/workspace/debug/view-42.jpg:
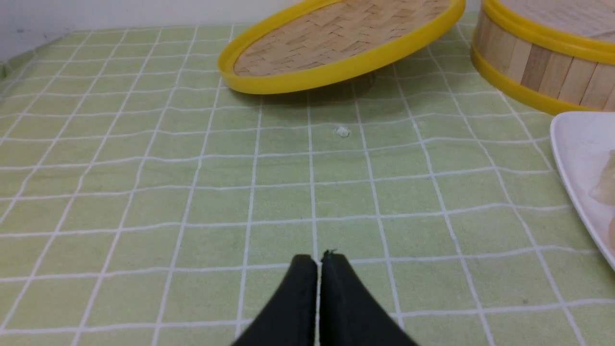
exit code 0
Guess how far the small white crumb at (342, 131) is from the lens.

15.5 inches

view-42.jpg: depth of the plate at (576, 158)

13.2 inches

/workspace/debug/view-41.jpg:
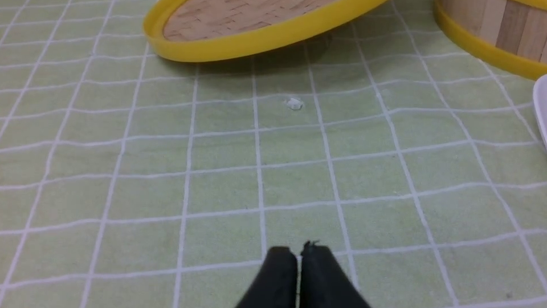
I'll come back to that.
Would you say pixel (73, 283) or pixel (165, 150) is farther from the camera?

Pixel (165, 150)

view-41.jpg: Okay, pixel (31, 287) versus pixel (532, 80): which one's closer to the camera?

Pixel (31, 287)

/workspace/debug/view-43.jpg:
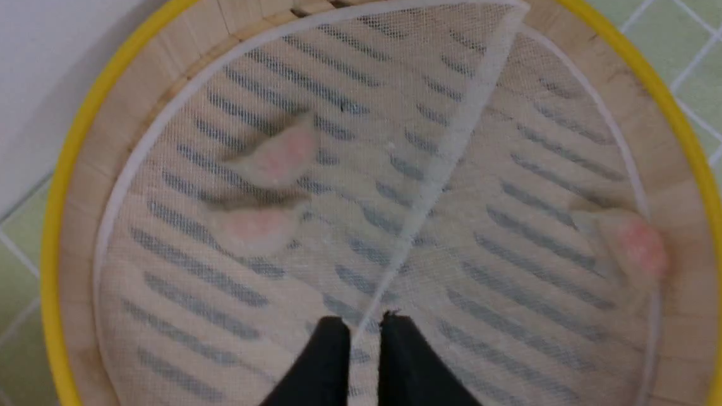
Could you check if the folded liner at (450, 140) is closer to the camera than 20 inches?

Yes

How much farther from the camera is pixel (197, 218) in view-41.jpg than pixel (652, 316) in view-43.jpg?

2.4 inches

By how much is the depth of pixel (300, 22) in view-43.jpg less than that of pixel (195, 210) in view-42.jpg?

1.9 inches

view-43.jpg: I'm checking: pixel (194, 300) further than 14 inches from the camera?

No

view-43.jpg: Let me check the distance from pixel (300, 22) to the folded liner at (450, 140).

3.6 inches

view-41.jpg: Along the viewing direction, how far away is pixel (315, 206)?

12.4 inches

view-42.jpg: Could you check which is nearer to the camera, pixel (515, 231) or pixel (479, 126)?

Pixel (515, 231)

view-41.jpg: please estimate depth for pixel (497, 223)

11.6 inches

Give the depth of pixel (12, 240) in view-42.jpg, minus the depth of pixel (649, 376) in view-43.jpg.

2.4 inches

